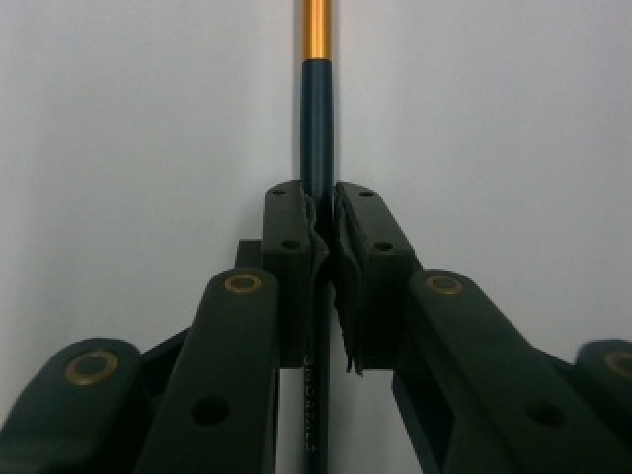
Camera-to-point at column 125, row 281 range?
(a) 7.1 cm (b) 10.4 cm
(b) 10.4 cm
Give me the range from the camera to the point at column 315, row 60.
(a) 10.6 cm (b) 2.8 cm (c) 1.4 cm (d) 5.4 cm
(a) 10.6 cm
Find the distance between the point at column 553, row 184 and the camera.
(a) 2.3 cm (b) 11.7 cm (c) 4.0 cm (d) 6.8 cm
(b) 11.7 cm
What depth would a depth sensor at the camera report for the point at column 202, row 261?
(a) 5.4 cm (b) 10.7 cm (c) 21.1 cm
(b) 10.7 cm
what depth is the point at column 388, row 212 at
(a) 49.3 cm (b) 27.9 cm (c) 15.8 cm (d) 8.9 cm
(d) 8.9 cm
